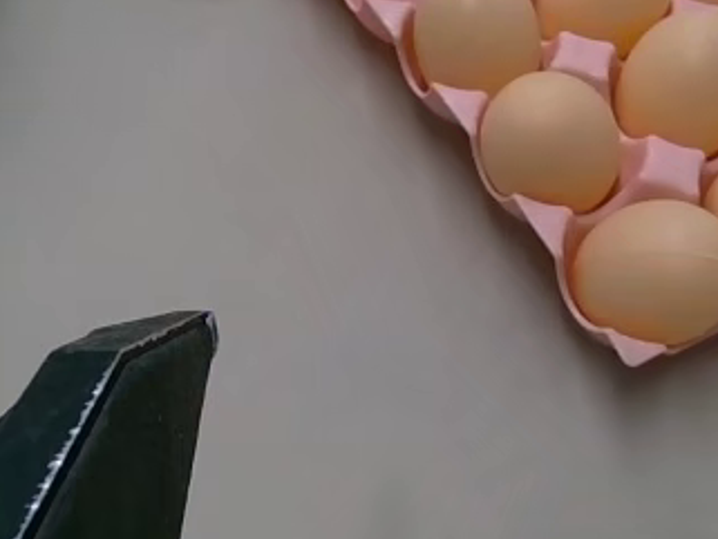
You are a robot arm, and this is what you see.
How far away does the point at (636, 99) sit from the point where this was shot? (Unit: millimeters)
255 mm
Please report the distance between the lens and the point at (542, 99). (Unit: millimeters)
237 mm
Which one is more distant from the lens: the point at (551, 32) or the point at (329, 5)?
the point at (329, 5)
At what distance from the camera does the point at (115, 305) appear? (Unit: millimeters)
249 mm
